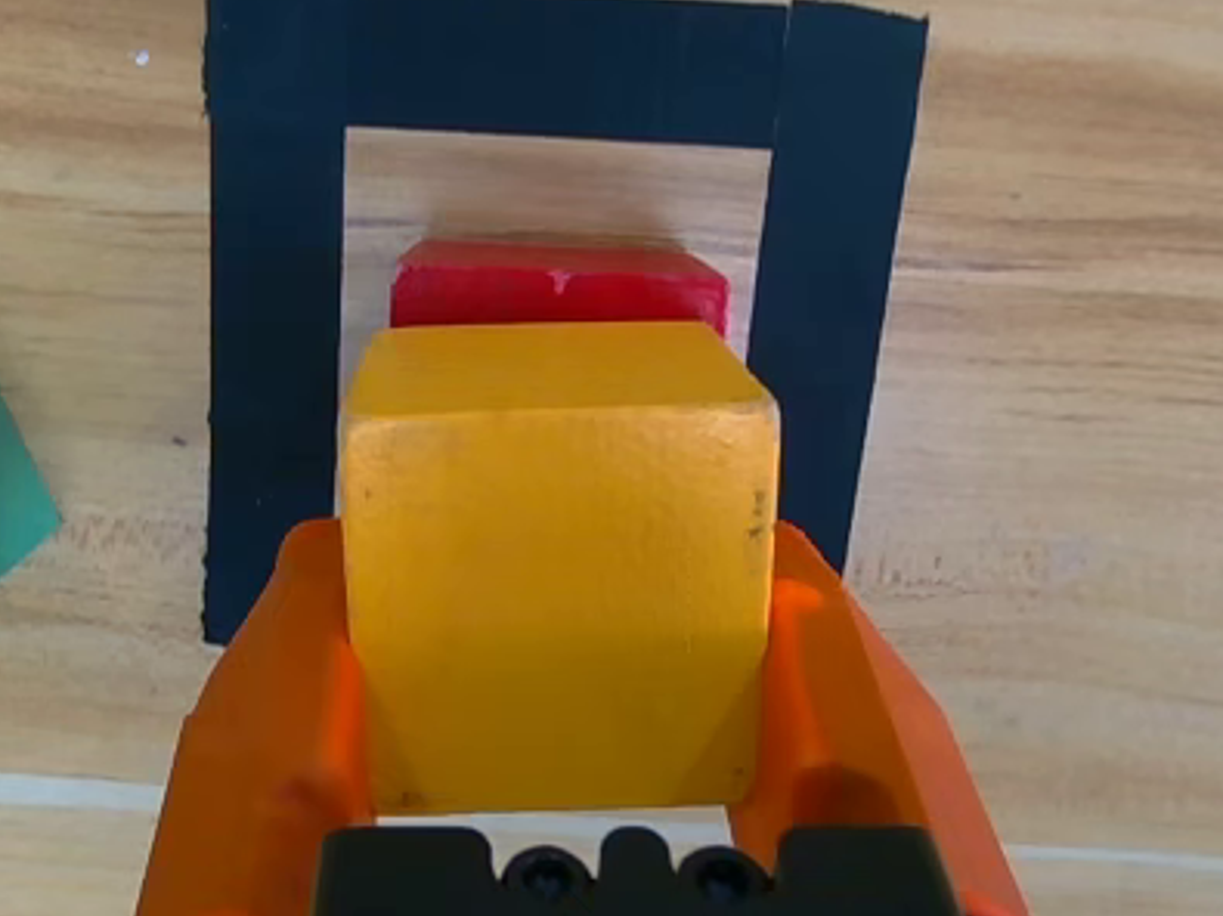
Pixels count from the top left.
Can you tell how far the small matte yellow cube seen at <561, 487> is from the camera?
Approx. 10.8cm
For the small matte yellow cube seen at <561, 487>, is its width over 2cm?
Yes
